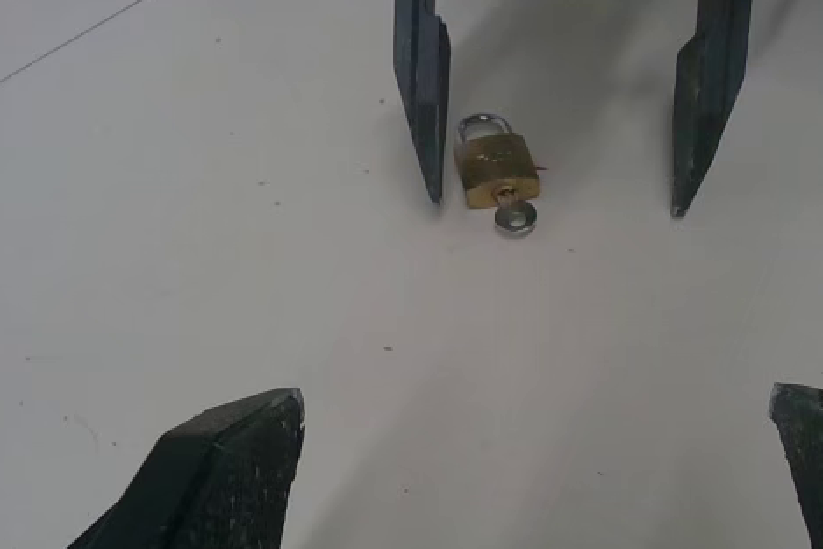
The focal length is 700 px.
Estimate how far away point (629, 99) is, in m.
0.241
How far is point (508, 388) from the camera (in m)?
0.174
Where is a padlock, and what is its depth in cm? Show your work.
Position in the image: (495, 167)
Edges: (457, 166), (529, 151)
Apparent size = √((529 − 457)² + (166 − 151)²) = 74 px
True size ≈ 2.3 cm
Depth = focal length × true size ÷ apparent size = 700 × 2.3 ÷ 74 = 21.8 cm
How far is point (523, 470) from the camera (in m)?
0.161
